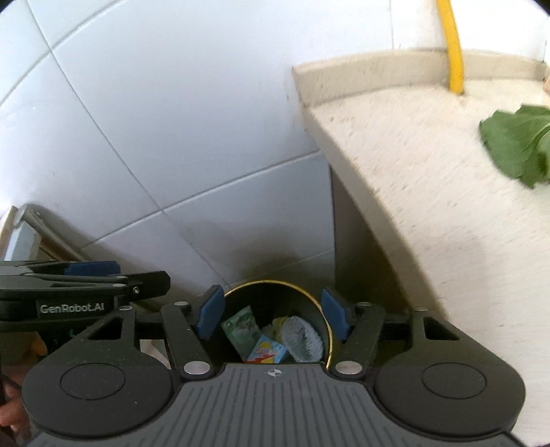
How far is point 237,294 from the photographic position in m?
0.452

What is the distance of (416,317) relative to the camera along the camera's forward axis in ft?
0.260

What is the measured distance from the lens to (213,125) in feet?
0.806

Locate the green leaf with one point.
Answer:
[516, 148]

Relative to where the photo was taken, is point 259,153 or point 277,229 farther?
point 277,229

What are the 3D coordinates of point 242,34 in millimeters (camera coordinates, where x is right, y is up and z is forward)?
(-28, 173, 177)

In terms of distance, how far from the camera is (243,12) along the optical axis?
0.522ft

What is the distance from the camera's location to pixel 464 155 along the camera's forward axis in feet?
0.533

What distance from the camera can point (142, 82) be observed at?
18.3 centimetres

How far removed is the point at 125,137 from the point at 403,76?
0.307 metres

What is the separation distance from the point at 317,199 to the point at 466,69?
30.3 centimetres

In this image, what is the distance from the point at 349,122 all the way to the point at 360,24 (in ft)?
0.370

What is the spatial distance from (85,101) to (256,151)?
199 mm

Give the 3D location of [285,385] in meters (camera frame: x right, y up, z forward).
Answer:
(0.002, -0.035, 0.051)

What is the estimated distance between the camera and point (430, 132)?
0.601 feet

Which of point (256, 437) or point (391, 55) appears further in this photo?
point (391, 55)

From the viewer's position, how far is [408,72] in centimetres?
21.9

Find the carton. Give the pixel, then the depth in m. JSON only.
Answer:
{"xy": [266, 351], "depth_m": 0.486}

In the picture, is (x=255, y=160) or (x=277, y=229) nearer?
(x=255, y=160)
